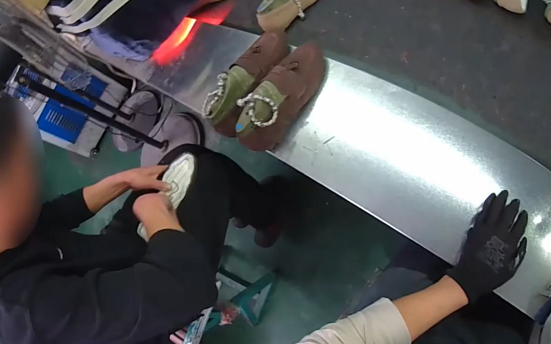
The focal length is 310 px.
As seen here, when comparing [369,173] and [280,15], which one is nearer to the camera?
[369,173]

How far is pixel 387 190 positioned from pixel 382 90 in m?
0.189

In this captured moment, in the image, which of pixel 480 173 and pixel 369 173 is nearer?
pixel 369 173

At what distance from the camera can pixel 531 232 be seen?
14.19 inches

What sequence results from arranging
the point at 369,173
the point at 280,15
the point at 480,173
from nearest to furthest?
the point at 369,173 → the point at 280,15 → the point at 480,173

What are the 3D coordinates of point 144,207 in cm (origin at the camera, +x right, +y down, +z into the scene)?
(-24.5, 6.6, 54.8)

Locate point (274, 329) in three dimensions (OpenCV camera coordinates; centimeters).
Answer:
(-0.1, 63.8, 115.2)

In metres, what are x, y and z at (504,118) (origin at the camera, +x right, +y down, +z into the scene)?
(0.426, -0.102, 0.459)

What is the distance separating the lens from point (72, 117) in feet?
5.070

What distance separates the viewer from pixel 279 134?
582 mm

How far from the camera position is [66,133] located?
62.06 inches

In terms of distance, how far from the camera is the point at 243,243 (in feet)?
4.145

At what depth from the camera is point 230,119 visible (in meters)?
0.584

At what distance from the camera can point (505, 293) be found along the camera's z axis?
36.1cm

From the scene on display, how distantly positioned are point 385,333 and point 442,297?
0.092 m

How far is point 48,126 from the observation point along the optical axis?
146.4cm

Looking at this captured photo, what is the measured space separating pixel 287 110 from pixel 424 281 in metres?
0.394

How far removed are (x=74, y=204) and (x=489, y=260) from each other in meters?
0.904

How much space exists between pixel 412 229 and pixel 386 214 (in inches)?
2.02

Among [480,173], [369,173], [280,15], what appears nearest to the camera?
[369,173]

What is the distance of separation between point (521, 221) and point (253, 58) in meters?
0.561

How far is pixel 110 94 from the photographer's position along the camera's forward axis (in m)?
1.660
